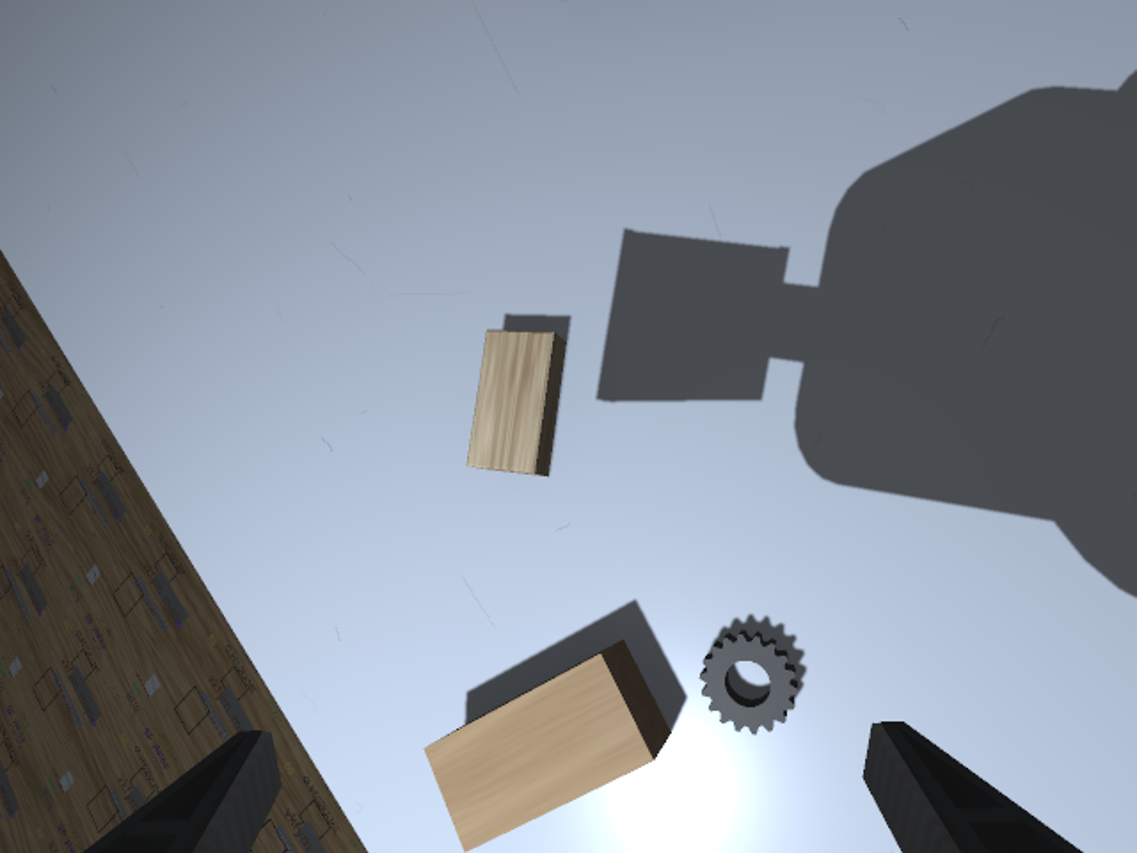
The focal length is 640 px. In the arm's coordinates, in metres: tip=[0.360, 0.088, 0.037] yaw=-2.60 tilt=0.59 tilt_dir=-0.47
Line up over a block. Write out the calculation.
Block: at (548, 747)
Where the gripper would land: (689, 637)
Gap right in the picture ~ -0.040 m
Gap up in the picture ~ -0.030 m
Picture right, in the arm's axes = (cos(yaw), sin(yaw)) = (cos(-2.60), sin(-2.60)) = (-0.857, -0.516)
Picture up, in the arm's axes = (-sin(yaw), cos(yaw)) = (0.516, -0.857)
Move = gap right * picture right + gap up * picture up = -0.040 * (-0.857, -0.516) + (-0.030) * (0.516, -0.857) = (0.019, 0.046) m
Goal = tip + move = (0.360, 0.088) + (0.019, 0.046) = (0.379, 0.134) m
Distance to move = sqrt(0.019**2 + 0.046**2) = 0.050 m
Lined up to begin with (within 0.02 m)? 0.050 >= 0.02, so no
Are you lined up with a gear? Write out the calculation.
Gear: at (748, 706)
Where the gripper would land: (689, 637)
Gap right in the picture ~ 0.018 m
Gap up in the picture ~ -0.018 m
Picture right, in the arm's axes = (cos(yaw), sin(yaw)) = (cos(-2.60), sin(-2.60)) = (-0.857, -0.516)
Picture up, in the arm's axes = (-sin(yaw), cos(yaw)) = (0.516, -0.857)
Move = gap right * picture right + gap up * picture up = 0.018 * (-0.857, -0.516) + (-0.018) * (0.516, -0.857) = (-0.025, 0.006) m
Goal = tip + move = (0.360, 0.088) + (-0.025, 0.006) = (0.335, 0.094) m
Distance to move = sqrt((-0.025)**2 + 0.006**2) = 0.026 m
Lined up (within 0.02 m)? 0.026 >= 0.02, so no
